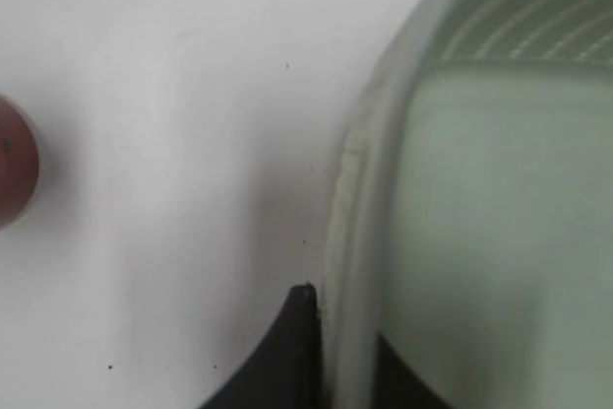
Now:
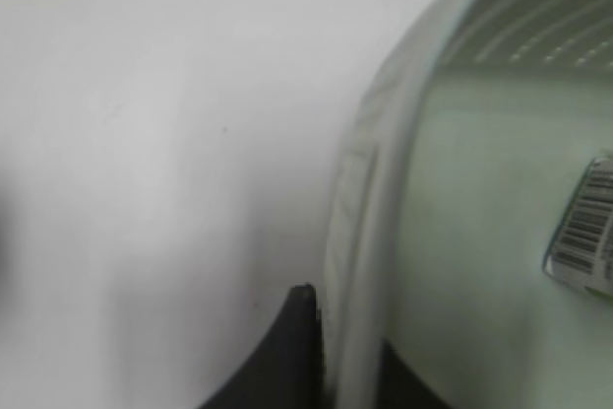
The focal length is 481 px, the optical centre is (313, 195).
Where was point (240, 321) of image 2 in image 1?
[291, 263]
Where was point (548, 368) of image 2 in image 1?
[580, 325]
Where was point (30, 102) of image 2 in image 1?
[101, 37]
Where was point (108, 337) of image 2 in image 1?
[168, 269]
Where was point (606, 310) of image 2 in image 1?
out of view
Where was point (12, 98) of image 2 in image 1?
[83, 32]
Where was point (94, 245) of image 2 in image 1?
[158, 182]
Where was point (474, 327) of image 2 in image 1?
[514, 283]
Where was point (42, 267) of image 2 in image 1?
[109, 199]
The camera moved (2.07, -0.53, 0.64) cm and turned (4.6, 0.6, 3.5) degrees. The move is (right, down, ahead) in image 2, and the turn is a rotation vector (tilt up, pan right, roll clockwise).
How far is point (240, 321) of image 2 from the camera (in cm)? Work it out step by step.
Match in image 1: (291, 263)
Lens distortion: small
Corrected for the turn = (291, 263) rotated by (-4.6, -0.6, -3.5) degrees = (291, 304)
Parallax in x = 291 − 240 = 51 px
Pixels from centre = 291 − 313 = -22 px
Depth = (focal length × move right − pixels from centre × move ahead) / parallax = (481 × 2.07 − (-22) × 0.64) / 51 = (995.67 − (-14.08)) / 51 = 1009.75 / 51 = 19.8 cm
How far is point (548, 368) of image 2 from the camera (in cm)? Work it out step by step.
Match in image 1: (580, 325)
Lens distortion: small
Corrected for the turn = (580, 325) rotated by (-4.6, -0.6, -3.5) degrees = (588, 350)
Parallax in x = 588 − 548 = 40 px
Pixels from centre = 588 − 313 = 275 px
Depth = (focal length × move right − pixels from centre × move ahead) / parallax = (481 × 2.07 − 275 × 0.64) / 40 = (995.67 − 176) / 40 = 819.67 / 40 = 20.5 cm
